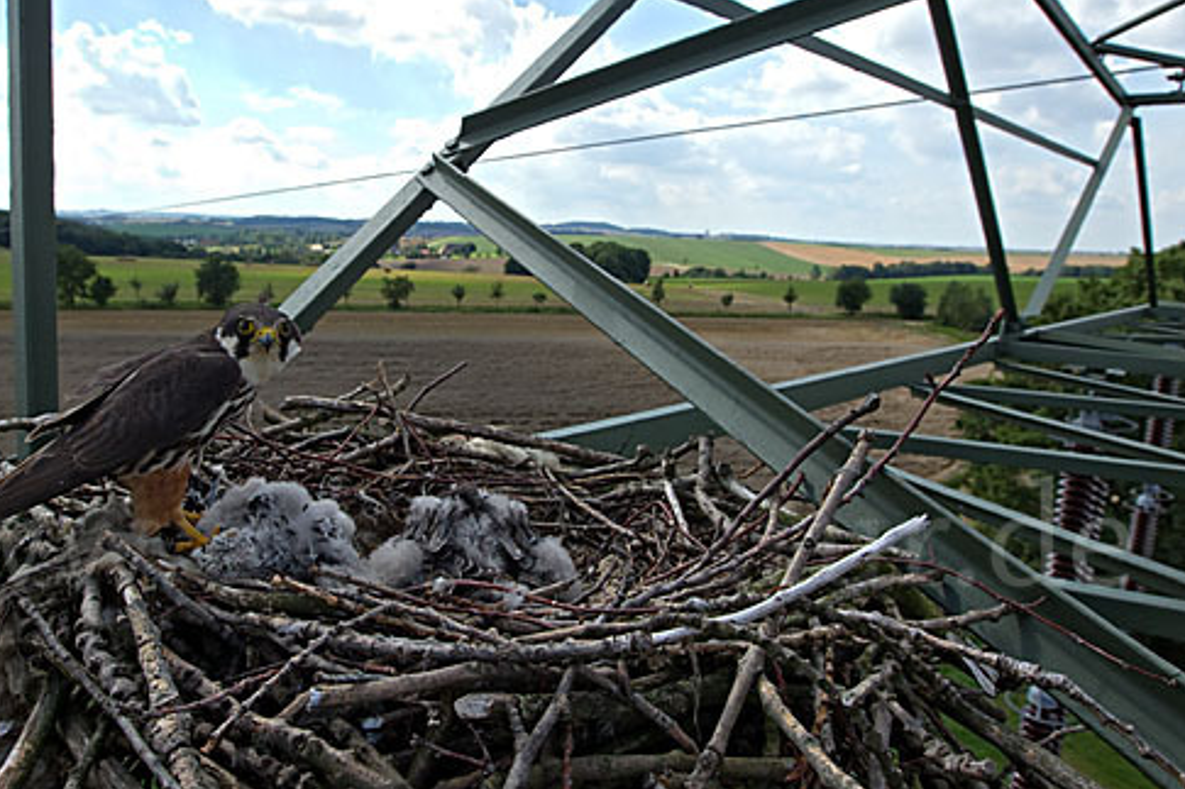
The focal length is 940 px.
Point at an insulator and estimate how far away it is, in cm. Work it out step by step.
Location: (1076, 519)
Endpoints: (1064, 577), (1086, 475)
Size in pixels = sqrt((1086 - 1064)^2 + (577 - 475)^2) = 104 px
True size ≈ 51.3 cm
Distance from the camera = focal length * true size / size in pixels = 940 * 51.3 / 104 = 463.7 cm
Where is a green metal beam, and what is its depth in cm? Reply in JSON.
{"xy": [956, 89], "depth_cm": 270.2}
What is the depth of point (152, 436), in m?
1.163
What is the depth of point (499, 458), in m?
1.748
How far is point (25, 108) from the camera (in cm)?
142.2
